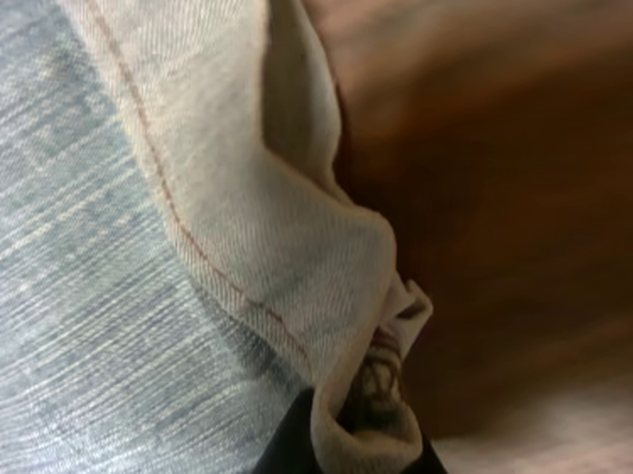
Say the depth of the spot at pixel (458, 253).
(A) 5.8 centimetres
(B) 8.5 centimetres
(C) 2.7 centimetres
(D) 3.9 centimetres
(B) 8.5 centimetres
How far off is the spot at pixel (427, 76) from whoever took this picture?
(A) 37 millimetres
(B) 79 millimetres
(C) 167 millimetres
(B) 79 millimetres
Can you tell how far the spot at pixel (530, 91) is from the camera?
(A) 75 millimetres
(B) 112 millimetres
(A) 75 millimetres
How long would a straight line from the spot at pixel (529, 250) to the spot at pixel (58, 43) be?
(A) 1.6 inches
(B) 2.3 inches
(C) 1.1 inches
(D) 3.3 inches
(D) 3.3 inches
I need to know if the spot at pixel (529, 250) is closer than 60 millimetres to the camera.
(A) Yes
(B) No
(B) No
